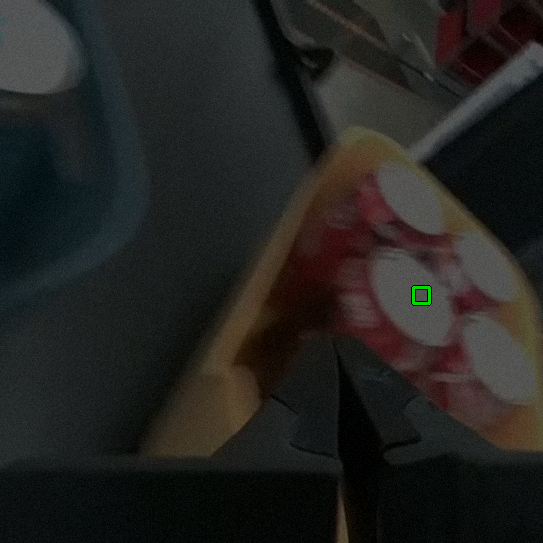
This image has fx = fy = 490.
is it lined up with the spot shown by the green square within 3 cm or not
no
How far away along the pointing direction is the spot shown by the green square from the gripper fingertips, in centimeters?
approximately 12.5 cm
